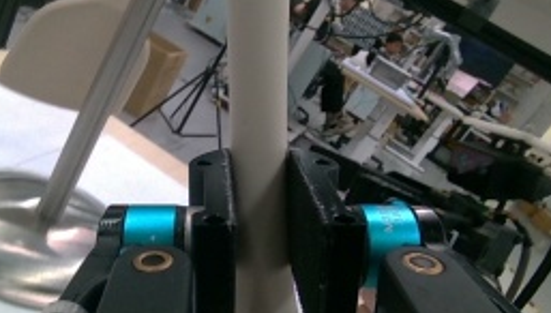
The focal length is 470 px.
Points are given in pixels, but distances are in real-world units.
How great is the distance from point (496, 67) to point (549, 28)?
63.9 centimetres

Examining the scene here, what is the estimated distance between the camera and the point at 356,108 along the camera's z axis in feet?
14.079

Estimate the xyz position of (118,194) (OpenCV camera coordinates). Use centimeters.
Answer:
(-14.8, 3.5, 42.3)

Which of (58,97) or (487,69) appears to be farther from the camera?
(487,69)

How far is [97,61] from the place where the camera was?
31.4cm

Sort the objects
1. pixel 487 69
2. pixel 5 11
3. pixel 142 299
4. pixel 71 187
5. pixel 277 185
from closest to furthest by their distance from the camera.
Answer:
pixel 142 299
pixel 277 185
pixel 71 187
pixel 5 11
pixel 487 69

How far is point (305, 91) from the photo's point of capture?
11.834ft

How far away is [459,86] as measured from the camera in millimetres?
5176

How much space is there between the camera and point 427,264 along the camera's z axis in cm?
7.4

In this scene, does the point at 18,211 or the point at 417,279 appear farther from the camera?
the point at 18,211

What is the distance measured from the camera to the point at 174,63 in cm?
219.0

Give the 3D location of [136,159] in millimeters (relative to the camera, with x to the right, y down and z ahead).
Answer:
(-155, 4, 500)

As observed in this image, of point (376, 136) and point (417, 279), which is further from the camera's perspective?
point (376, 136)

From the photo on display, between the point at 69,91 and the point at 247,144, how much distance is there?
28.5 centimetres

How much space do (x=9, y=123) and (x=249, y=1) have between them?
1.359 feet

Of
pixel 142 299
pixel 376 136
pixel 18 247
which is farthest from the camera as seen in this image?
pixel 376 136

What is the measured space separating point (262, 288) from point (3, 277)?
0.247 m

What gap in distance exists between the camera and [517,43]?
922 mm

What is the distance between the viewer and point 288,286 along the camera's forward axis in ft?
0.283

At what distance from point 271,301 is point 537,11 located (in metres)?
5.741

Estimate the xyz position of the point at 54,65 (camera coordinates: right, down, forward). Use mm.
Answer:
(-157, -65, 315)

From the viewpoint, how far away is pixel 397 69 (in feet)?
9.915
